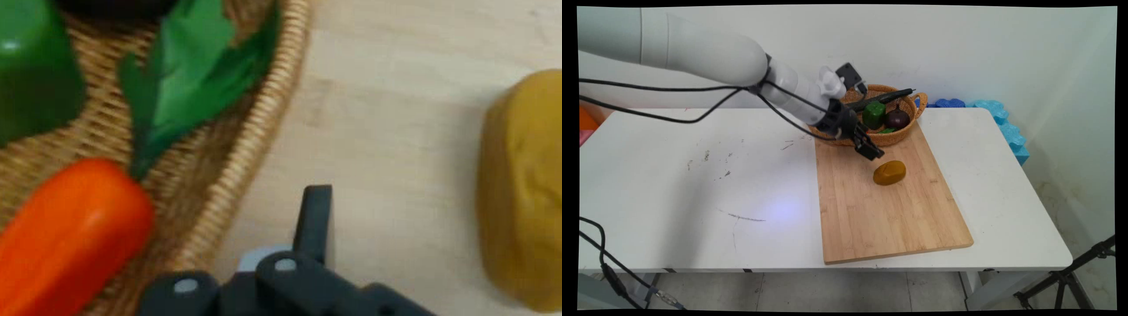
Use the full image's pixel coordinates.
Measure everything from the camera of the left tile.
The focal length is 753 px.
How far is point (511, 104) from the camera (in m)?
0.30
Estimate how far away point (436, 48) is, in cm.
36.1
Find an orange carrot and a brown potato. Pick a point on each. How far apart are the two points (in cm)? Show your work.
Orange carrot: pixel (54, 257), depth ≈ 26.8 cm
Brown potato: pixel (554, 189), depth ≈ 27.6 cm
Gap across the image ≈ 18.0 cm
Depth gap = 27.6 - 26.8 = 0.8 cm
Distance = √(gap across the image² + depth gap²) = √(18.0² + 0.8²) = 18.0 cm
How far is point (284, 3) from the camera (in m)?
0.29
